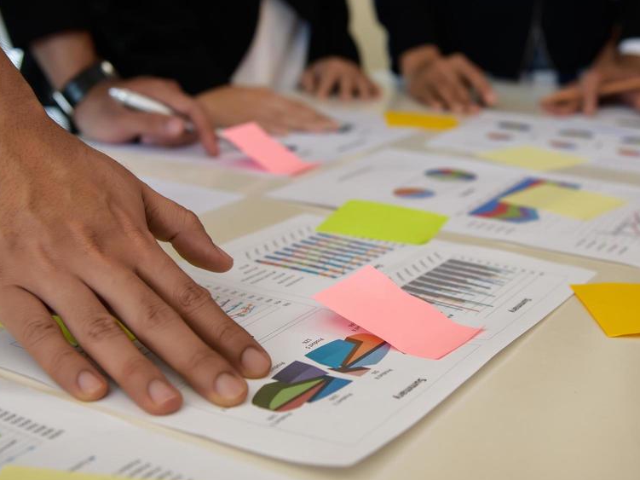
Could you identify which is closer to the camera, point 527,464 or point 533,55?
point 527,464

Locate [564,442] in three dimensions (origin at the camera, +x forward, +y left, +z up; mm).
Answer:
(395, -130, -107)

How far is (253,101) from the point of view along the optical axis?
1165mm

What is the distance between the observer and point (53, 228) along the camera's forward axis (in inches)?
18.7

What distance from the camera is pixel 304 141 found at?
1.08m

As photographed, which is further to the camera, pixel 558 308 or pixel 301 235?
pixel 301 235

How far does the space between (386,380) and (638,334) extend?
20 centimetres

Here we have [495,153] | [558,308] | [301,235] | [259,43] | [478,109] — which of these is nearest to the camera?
[558,308]

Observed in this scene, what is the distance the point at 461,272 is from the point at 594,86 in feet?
2.77

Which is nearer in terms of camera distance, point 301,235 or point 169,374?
point 169,374

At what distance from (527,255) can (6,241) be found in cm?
42

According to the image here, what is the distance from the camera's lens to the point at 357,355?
1.56 feet

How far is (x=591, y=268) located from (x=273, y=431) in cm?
36

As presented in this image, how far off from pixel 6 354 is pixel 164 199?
0.46 feet

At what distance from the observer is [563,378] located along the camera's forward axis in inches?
18.0

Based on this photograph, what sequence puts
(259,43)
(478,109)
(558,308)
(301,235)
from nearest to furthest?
(558,308) → (301,235) → (478,109) → (259,43)

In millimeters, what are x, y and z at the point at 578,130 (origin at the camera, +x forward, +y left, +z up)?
(1189, -419, 178)

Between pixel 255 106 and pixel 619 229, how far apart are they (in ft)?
2.01

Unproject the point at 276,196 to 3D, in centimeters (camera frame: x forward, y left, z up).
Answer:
(83, 5, 5)

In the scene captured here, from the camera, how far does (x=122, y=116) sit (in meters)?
1.05

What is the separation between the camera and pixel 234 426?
1.30ft

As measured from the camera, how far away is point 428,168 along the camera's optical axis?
94cm

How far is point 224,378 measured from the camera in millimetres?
421
